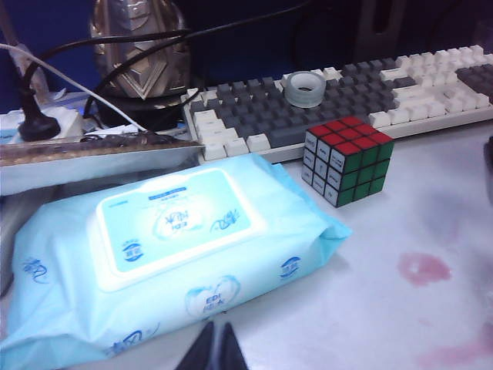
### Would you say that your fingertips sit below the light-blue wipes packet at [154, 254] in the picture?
yes

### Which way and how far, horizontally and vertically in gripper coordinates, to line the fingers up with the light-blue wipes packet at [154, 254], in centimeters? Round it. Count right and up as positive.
-5, -6

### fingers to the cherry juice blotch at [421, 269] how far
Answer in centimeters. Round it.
22

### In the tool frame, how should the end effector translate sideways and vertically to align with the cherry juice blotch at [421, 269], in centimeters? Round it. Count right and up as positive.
13, -10

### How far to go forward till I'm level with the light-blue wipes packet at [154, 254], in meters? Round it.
0.10

